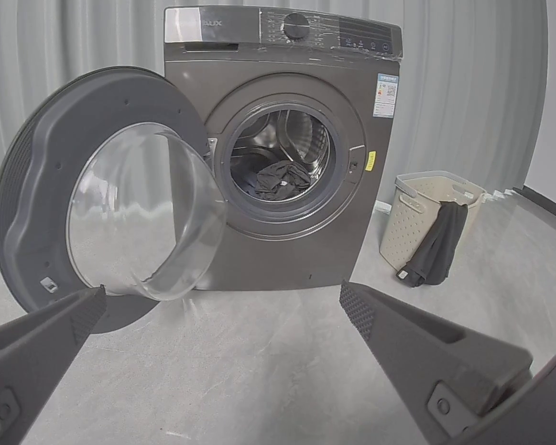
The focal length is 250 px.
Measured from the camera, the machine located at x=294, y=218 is 72.6 cm away.
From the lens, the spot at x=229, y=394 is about 57.6 cm away.
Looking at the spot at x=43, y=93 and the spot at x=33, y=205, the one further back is the spot at x=43, y=93.
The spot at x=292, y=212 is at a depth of 71.8 cm.
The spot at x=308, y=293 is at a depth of 90.4 cm.
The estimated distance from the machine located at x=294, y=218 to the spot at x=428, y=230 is 50.7 cm.
